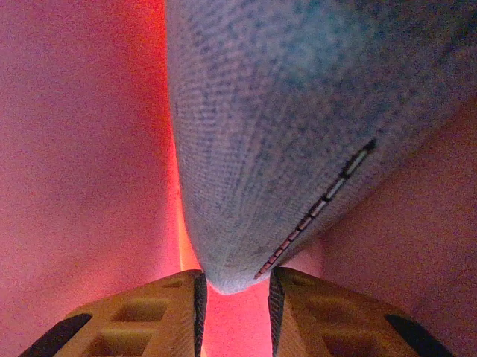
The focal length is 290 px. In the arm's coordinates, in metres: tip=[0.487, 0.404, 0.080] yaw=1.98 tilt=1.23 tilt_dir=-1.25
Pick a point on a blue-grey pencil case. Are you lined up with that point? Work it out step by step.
Blue-grey pencil case: at (298, 120)
Where the gripper would land if it went straight down: (238, 282)
Gap right in the picture ≈ 0.027 m
Gap up in the picture ≈ 0.057 m
Picture right, in the arm's axes = (cos(yaw), sin(yaw)) = (cos(1.98), sin(1.98)) = (-0.398, 0.917)
Picture up, in the arm's axes = (-sin(yaw), cos(yaw)) = (-0.917, -0.398)
Move = gap right * picture right + gap up * picture up = 0.027 * (-0.398, 0.917) + 0.057 * (-0.917, -0.398) = (-0.063, 0.002) m
Goal = tip + move = (0.487, 0.404) + (-0.063, 0.002) = (0.424, 0.406) m
Distance to move = sqrt((-0.063)^2 + 0.002^2) = 0.063 m
Lined up (within 0.02 m)? 0.063 >= 0.02, so no
